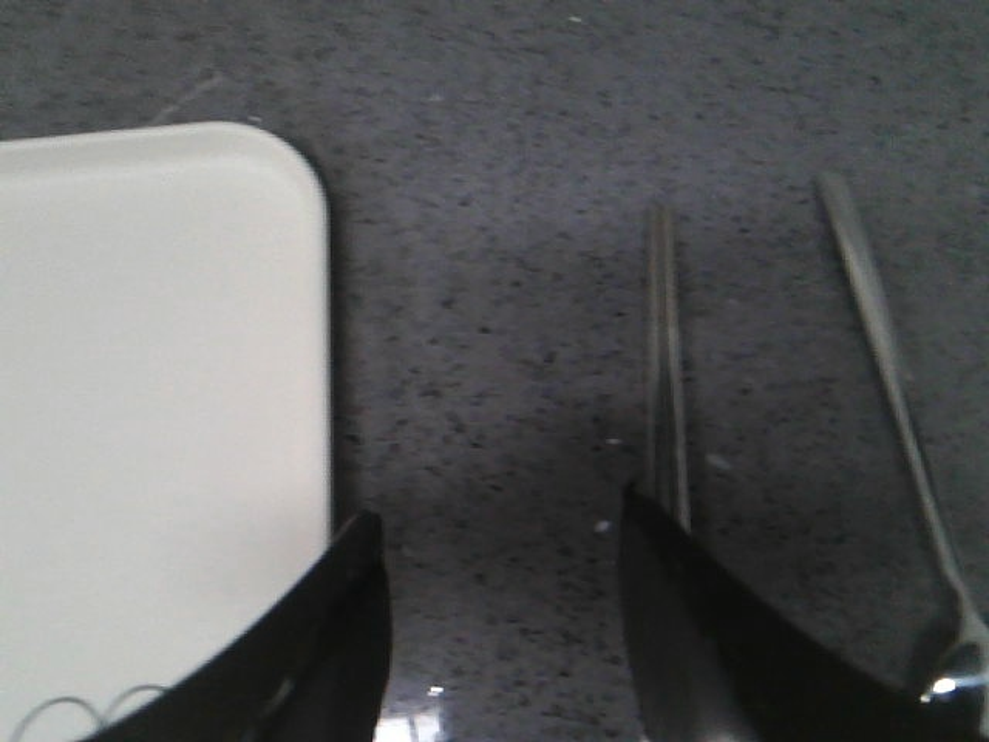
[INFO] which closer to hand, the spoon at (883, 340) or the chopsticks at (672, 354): The chopsticks.
